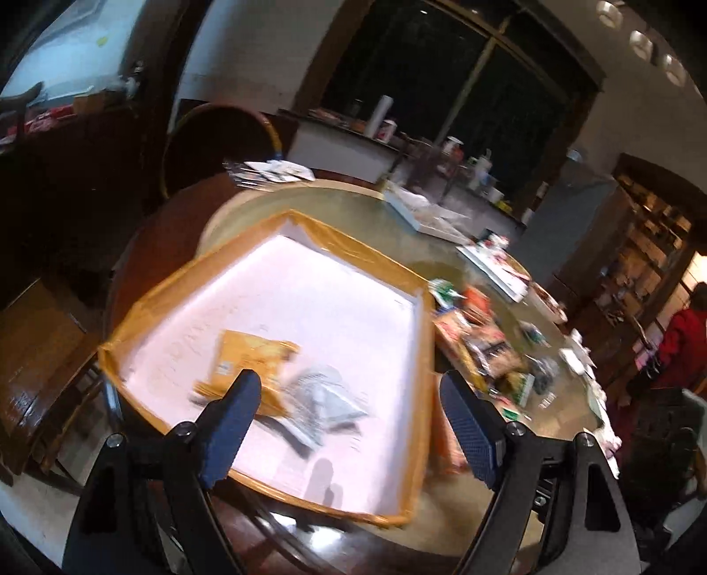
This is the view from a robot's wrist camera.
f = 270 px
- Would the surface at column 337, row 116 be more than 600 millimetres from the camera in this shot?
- Yep
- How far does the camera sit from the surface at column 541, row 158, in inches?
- 59.4 inches
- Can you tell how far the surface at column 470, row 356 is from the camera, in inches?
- 11.5 inches
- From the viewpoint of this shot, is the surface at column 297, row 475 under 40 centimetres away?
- Yep
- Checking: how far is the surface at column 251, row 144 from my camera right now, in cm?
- 133.1 centimetres
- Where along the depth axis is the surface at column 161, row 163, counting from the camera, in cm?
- 120.4 centimetres
